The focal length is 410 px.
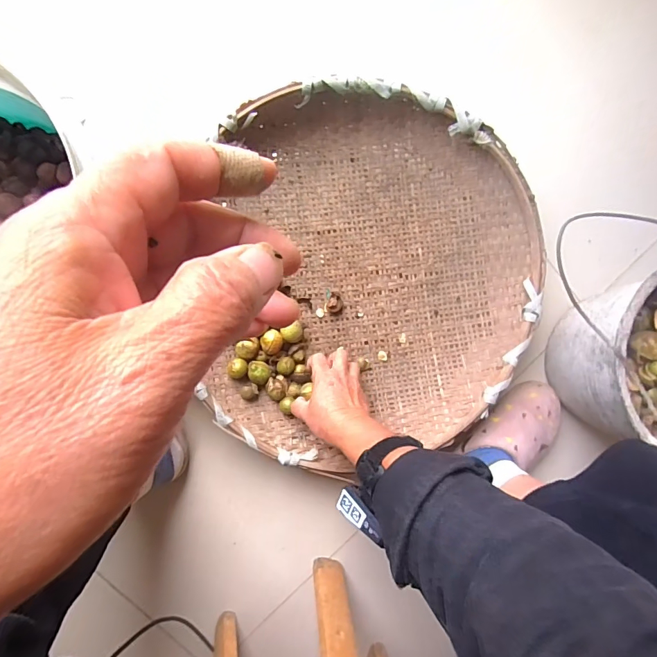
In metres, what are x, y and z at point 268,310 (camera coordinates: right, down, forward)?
(-0.023, -0.007, 0.156)

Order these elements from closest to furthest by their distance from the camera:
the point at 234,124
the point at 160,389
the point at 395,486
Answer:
the point at 160,389
the point at 395,486
the point at 234,124

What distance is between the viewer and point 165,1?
74.1cm

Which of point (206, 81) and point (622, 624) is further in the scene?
point (206, 81)

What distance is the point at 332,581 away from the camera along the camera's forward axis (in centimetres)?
57.0

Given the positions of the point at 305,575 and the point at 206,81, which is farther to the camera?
the point at 206,81

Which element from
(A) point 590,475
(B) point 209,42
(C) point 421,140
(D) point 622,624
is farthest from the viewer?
(B) point 209,42

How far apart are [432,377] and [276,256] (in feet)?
1.654

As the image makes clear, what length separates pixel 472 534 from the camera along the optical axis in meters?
0.284

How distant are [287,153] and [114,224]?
1.681 feet

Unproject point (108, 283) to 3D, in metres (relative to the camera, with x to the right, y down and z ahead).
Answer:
(-0.051, -0.010, 0.095)

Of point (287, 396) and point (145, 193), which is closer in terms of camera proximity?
point (145, 193)

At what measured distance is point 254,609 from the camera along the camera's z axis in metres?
0.609

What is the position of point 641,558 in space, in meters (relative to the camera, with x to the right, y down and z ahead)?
(0.232, 0.171, 0.304)

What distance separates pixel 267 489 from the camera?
0.594 m

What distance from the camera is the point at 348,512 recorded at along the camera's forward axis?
0.417m

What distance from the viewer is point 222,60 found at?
2.746 ft

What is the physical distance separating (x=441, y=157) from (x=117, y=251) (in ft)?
1.798

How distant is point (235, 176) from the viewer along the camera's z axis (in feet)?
0.441

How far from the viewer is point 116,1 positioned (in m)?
0.707

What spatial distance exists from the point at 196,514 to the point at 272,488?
0.360 feet

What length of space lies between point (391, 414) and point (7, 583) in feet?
1.754

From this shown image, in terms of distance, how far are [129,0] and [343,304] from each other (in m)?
0.667
